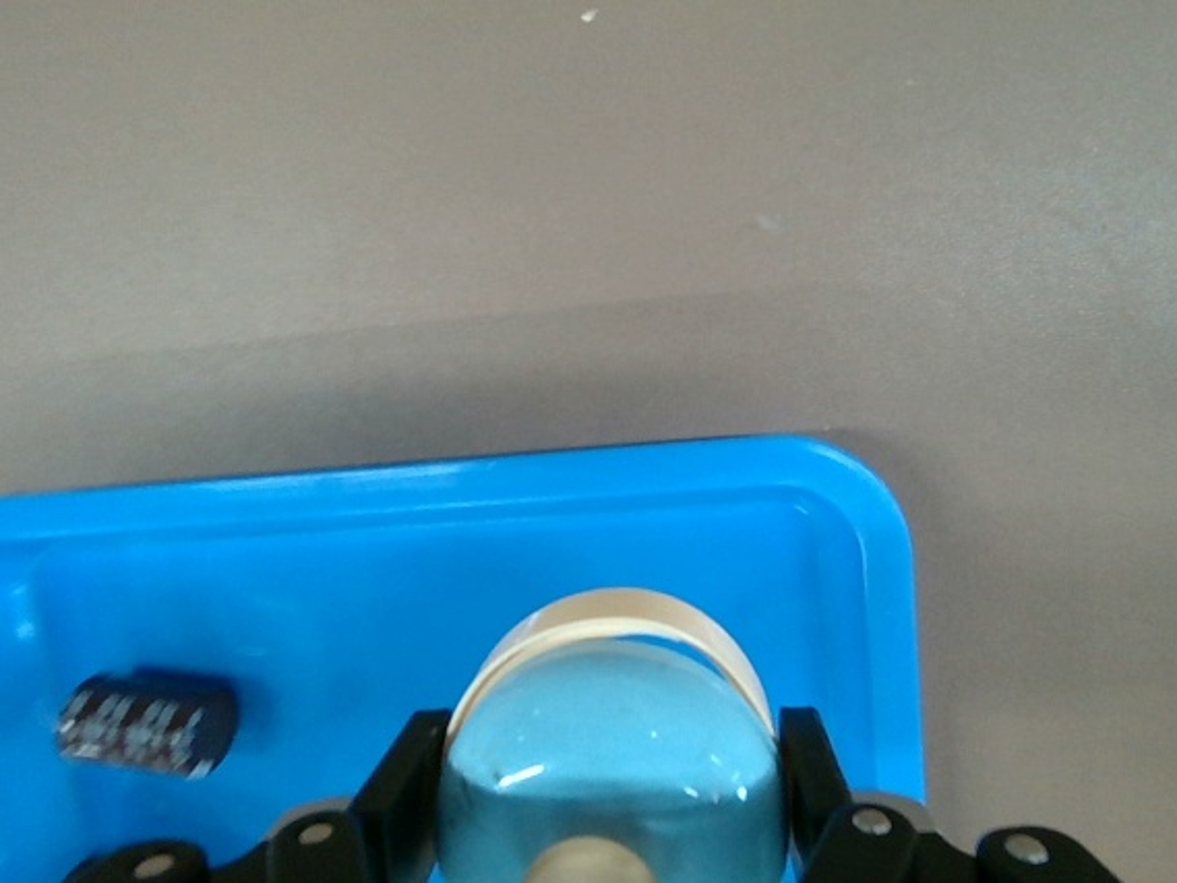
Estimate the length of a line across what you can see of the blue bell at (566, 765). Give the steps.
True size ≈ 5.3 cm
Endpoints: (443, 765), (778, 765)
Size in pixels = 778 − 443 = 335 px
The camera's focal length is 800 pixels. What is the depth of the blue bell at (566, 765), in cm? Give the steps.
Depth = focal length × true size / size in pixels = 800 × 5.3 / 335 = 12.7 cm
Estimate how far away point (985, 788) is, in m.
0.26
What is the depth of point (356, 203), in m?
0.26
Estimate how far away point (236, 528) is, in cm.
27.7
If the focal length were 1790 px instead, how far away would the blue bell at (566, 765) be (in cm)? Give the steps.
Depth = focal length × true size / size in pixels = 1790 × 5.3 / 335 = 28.3 cm
